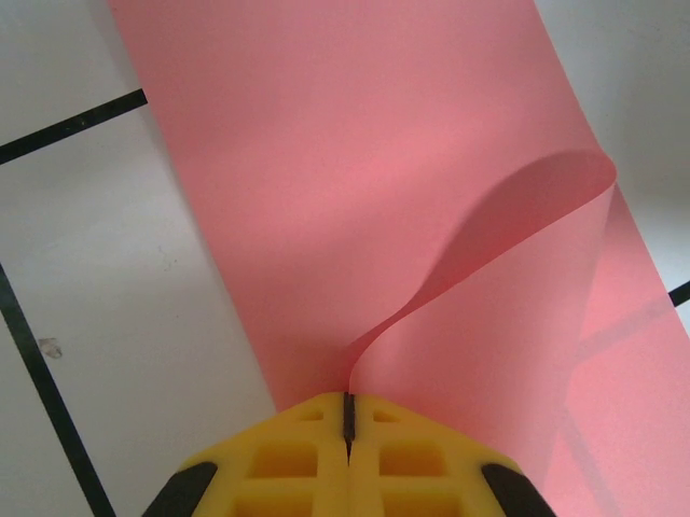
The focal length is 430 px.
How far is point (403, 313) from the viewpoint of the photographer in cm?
9.8

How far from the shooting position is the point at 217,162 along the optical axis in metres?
0.099

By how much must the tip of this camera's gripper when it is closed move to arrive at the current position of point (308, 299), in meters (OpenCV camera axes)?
(-0.009, -0.025, 0.004)

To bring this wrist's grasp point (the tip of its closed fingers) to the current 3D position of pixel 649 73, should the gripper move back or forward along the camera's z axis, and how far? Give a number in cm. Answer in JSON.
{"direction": "forward", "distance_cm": 1.7}

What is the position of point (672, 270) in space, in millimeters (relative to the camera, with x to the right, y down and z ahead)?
(83, 2, 107)

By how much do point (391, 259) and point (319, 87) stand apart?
0.147ft

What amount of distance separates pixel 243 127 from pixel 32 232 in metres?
0.052

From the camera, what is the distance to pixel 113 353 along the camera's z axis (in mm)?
93

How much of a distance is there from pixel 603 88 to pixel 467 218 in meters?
0.052

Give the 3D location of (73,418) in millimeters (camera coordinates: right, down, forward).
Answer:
(-58, 34, 91)

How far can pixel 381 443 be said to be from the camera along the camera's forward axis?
0.070m

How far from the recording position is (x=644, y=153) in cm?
10.9

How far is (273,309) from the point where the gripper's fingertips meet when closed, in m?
0.029

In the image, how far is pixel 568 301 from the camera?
100 mm

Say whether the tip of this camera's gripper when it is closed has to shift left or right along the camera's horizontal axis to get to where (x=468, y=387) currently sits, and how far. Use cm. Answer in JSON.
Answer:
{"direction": "right", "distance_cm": 2.7}

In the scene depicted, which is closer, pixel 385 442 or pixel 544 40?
pixel 385 442

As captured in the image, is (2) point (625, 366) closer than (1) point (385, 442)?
No

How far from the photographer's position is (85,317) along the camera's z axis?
3.67 inches

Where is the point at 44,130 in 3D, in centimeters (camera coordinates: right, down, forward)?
(-6.8, -3.0, 9.6)

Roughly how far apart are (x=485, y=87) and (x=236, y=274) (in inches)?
3.01

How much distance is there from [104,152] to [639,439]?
144mm

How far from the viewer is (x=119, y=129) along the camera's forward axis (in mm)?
98

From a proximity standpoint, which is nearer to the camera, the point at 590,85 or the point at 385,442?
the point at 385,442

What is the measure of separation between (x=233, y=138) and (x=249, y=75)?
16 mm

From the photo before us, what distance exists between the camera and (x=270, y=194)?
9.9 centimetres
